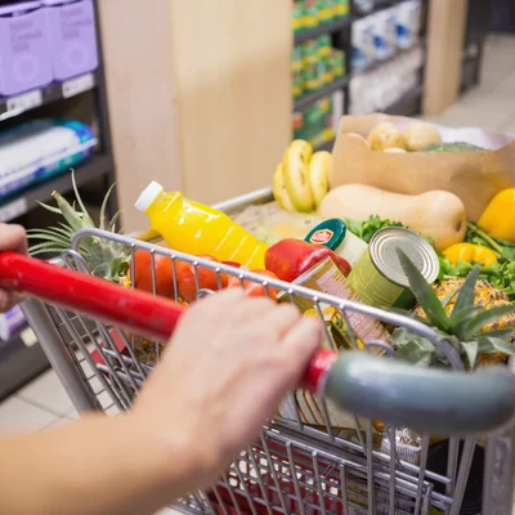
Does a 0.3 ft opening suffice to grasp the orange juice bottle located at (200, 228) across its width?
Yes

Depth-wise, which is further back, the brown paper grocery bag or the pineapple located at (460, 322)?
brown paper grocery bag

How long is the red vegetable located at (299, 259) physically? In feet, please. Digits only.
0.4

